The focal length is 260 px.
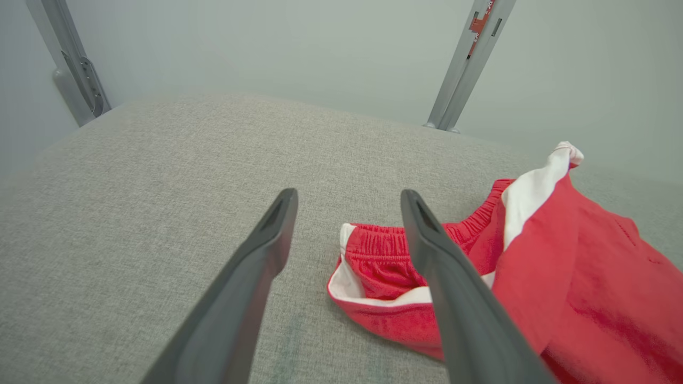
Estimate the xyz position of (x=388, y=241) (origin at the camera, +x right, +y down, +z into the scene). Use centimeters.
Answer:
(2.9, 3.6, 15.6)

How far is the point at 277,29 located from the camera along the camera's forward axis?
607 mm

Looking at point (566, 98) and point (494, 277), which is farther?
point (566, 98)

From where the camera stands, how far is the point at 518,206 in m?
0.175

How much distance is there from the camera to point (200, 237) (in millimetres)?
192

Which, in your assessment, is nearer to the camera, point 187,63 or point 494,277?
point 494,277

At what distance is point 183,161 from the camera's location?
0.825ft

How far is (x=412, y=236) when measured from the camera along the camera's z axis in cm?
9.0

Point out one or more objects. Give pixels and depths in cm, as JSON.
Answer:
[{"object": "red marking", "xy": [478, 23], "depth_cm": 54.2}, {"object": "metal post", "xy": [465, 74], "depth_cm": 61.1}]

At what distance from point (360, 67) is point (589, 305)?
610 mm

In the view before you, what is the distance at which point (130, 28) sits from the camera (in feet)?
2.142

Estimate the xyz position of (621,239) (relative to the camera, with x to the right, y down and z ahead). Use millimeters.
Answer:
(206, 42, 180)

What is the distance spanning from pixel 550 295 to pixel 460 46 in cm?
58.9

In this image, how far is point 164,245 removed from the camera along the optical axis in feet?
0.605

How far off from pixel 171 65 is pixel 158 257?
0.732 metres

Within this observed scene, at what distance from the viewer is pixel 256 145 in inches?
11.13

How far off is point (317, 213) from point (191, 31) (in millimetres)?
682
